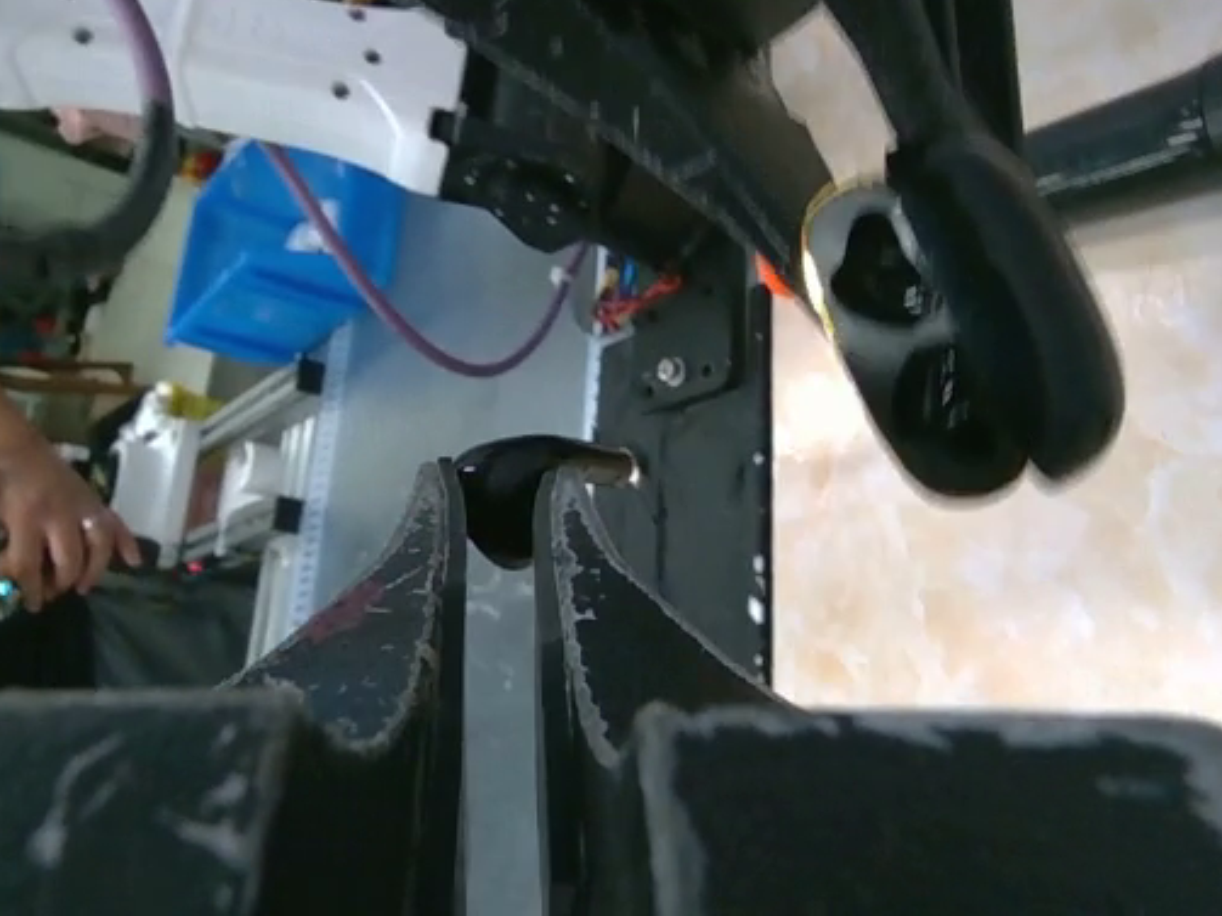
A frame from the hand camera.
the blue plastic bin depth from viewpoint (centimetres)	82.1
